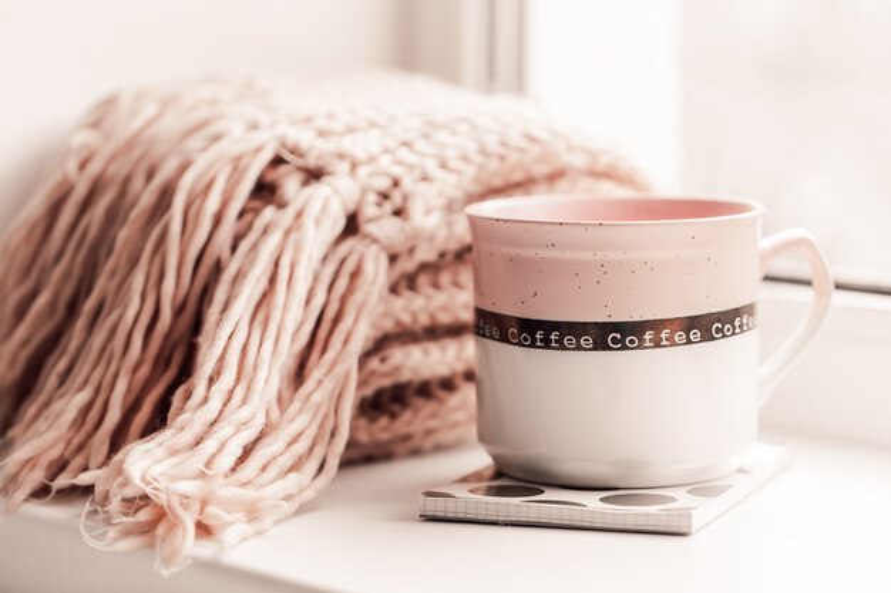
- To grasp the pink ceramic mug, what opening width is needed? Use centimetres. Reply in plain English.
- To fit around the pink ceramic mug, the fingers should spread 8.9 cm.
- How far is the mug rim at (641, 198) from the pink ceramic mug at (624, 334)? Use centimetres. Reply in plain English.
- The Euclidean distance from the mug rim at (641, 198) to the pink ceramic mug at (624, 334) measures 8.1 cm.
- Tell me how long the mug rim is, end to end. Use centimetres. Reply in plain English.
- Judging from the image, the mug rim is about 9.5 cm long.
